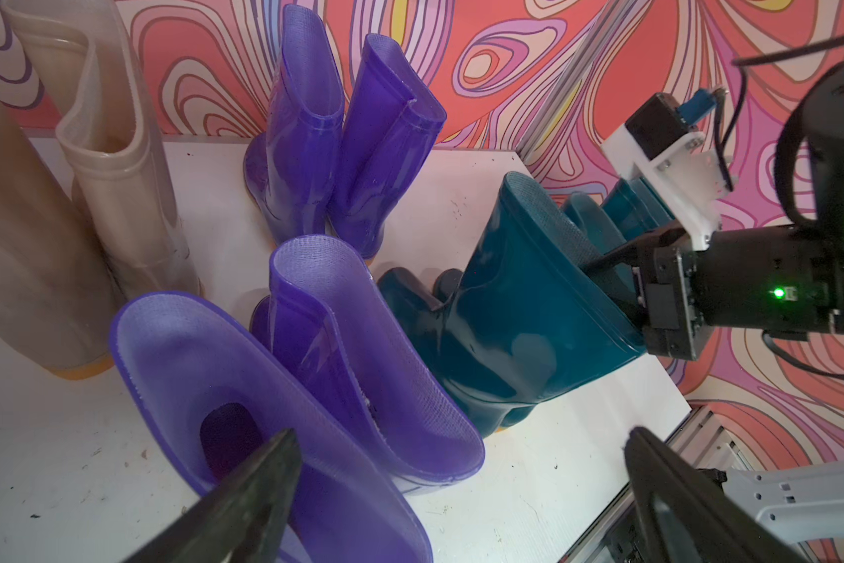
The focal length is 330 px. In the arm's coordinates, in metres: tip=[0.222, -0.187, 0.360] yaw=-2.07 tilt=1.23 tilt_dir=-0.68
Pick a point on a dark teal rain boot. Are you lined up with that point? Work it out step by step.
Dark teal rain boot: pixel (527, 333)
Spot straight below the gripper: (306, 536)
Error right in the picture ≈ 0.111 m
Error up in the picture ≈ 0.113 m
Picture right, in the arm's axes = (cos(yaw), sin(yaw)) = (cos(-2.07), sin(-2.07)) = (-0.479, -0.878)
Picture up, in the arm's axes = (-sin(yaw), cos(yaw)) = (0.878, -0.479)
Move = error right · picture right + error up · picture up = 0.111 · (-0.479, -0.878) + 0.113 · (0.878, -0.479) = (0.046, -0.152) m
Goal = tip + move = (0.222, -0.187) + (0.046, -0.152) = (0.268, -0.339) m
Distance to move = √(0.046² + (-0.152)²) = 0.159 m
Lined up (within 0.02 m)? 0.159 ≥ 0.02, so no
